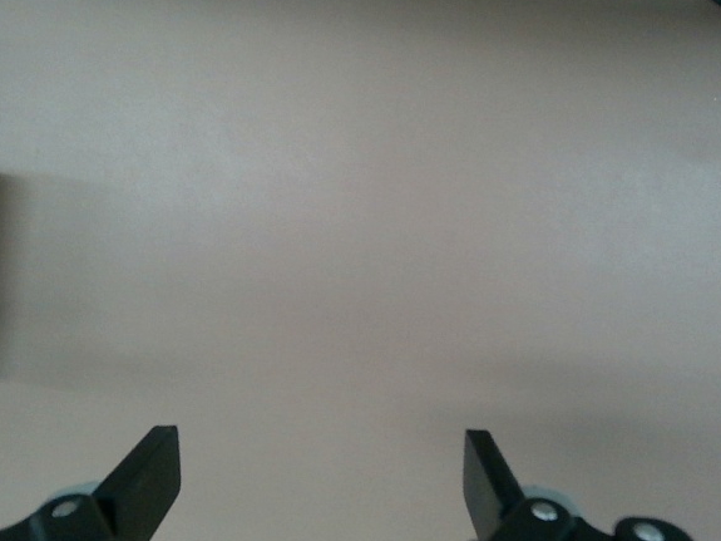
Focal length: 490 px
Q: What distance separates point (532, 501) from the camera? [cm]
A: approximately 10.9 cm
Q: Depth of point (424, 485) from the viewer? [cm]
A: approximately 56.3 cm
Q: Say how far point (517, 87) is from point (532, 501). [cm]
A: approximately 51.3 cm
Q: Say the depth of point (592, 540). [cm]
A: approximately 10.3 cm
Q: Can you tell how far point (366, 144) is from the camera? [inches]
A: approximately 21.4 in
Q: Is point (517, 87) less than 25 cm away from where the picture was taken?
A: no
